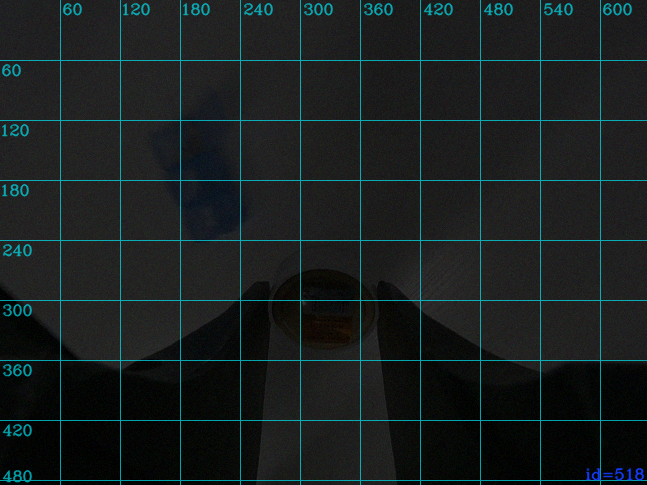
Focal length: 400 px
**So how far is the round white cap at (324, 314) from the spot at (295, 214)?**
17.2 centimetres

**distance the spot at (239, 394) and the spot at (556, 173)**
25.9 centimetres

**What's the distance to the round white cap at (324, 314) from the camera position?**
13.5 centimetres

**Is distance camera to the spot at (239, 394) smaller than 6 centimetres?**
No

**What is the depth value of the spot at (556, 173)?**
26.3 centimetres

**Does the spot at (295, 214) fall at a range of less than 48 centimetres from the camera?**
Yes

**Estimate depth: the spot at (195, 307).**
32.8 centimetres

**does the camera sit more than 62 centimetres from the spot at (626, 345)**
No

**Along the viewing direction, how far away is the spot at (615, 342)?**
27.4 centimetres

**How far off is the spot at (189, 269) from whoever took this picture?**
32.3 centimetres

